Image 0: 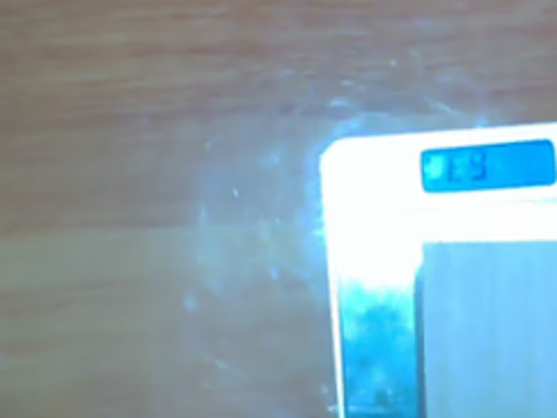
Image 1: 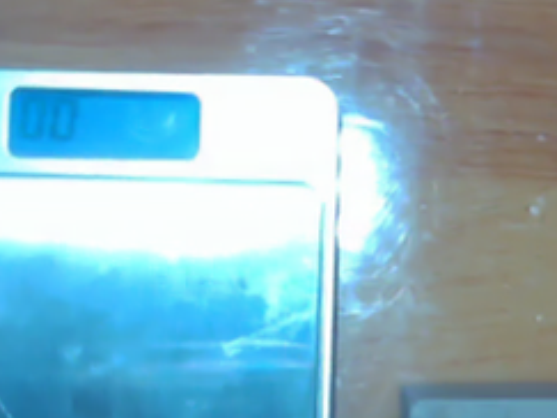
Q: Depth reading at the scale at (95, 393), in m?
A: It's roughly 0.231 m from the lens.
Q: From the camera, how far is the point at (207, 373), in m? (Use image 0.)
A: Depth: 0.338 m.
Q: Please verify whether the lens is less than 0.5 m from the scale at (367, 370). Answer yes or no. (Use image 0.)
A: Yes.
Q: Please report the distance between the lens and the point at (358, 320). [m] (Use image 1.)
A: Somewhere near 0.241 m.
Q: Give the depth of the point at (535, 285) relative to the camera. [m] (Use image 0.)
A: The depth is 0.265 m.
